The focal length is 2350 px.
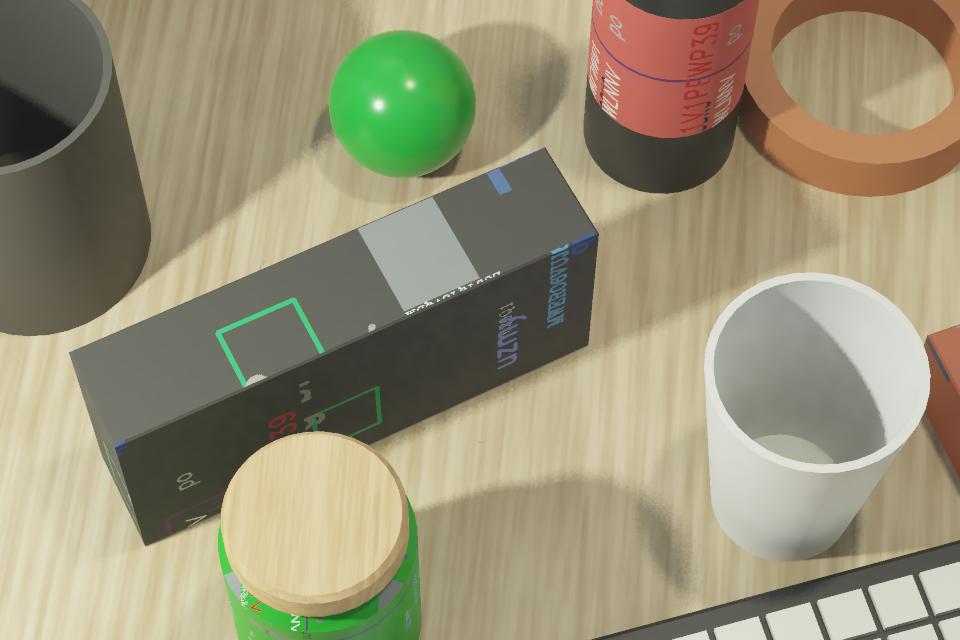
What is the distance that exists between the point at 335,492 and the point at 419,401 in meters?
0.111

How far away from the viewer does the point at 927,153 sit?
89.8 cm

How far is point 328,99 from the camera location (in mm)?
899

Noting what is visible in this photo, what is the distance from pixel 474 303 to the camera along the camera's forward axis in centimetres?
81.0

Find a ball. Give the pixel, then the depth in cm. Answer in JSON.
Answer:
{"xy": [402, 103], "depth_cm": 87.4}

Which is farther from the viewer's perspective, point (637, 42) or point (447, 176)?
point (447, 176)

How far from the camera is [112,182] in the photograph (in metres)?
0.836

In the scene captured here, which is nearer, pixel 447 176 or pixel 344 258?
pixel 344 258

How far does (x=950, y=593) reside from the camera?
2.686 ft

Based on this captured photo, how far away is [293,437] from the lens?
75.8 cm

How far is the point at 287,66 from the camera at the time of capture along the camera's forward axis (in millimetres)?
945

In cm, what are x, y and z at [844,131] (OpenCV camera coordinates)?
(14.0, -7.2, 90.2)

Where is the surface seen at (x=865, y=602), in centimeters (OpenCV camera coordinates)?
(13.4, 9.8, 81.7)

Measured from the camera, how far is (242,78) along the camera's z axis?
94.2cm

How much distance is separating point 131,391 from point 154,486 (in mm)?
44

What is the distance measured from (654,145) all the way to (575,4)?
100mm

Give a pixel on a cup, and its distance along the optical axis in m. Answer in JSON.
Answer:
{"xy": [806, 404], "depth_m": 0.844}

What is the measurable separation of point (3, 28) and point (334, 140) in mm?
143

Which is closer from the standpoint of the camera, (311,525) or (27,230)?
(311,525)
